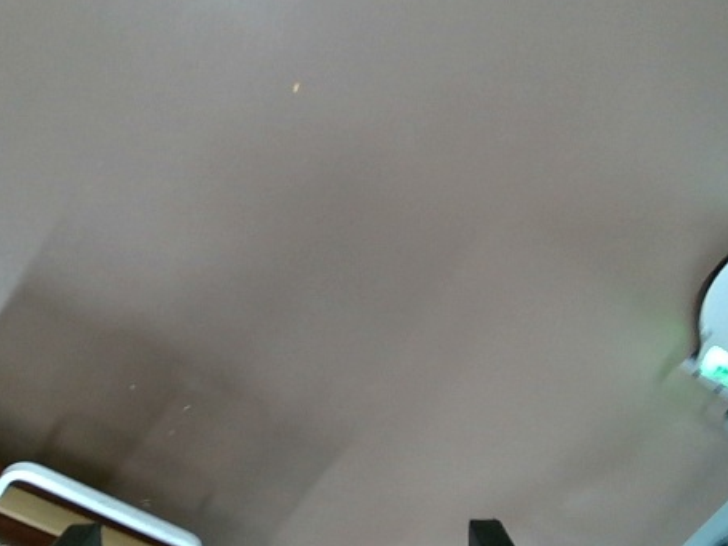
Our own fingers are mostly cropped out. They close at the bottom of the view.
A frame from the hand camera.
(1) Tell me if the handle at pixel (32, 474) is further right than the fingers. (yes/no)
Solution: no
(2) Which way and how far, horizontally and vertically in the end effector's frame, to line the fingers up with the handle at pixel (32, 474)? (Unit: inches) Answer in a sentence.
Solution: The sideways and vertical offset from the gripper's axis to the handle at pixel (32, 474) is 7.8 inches left and 3.7 inches down.
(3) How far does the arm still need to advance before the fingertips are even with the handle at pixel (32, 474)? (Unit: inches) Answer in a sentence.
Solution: The gripper's remaining advance to be level with the handle at pixel (32, 474) is 10.7 inches.
